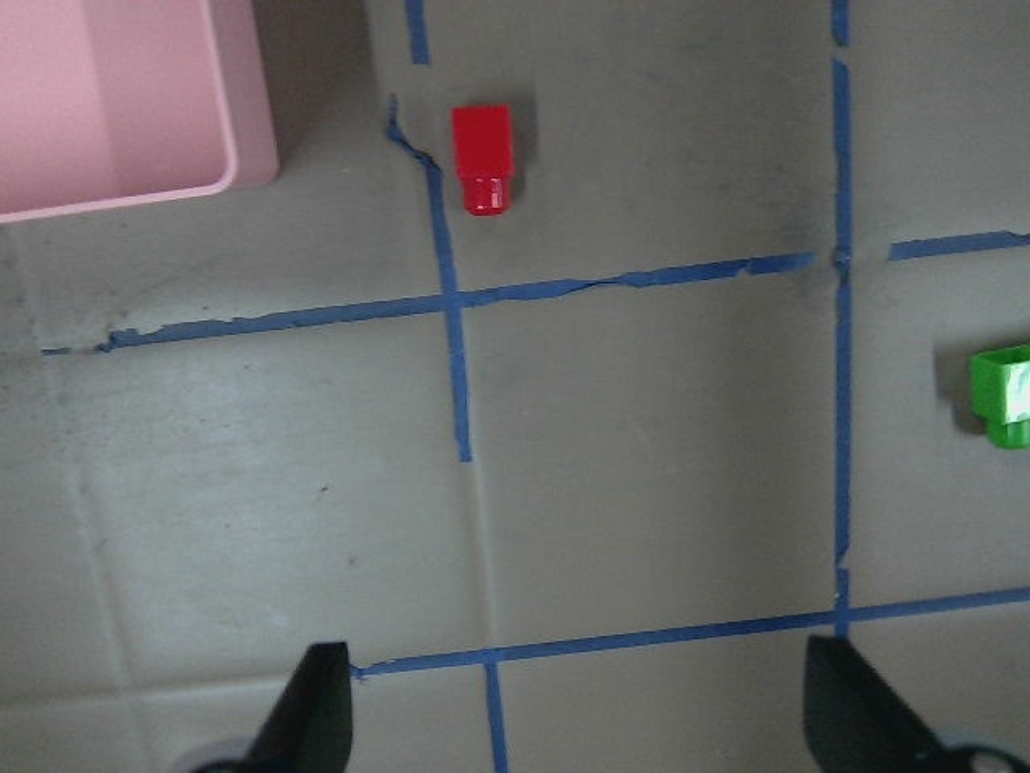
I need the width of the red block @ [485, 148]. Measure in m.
0.030 metres
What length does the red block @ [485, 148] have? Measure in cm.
It's 5.7 centimetres long.
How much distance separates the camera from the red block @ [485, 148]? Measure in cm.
It's about 40.8 centimetres away.
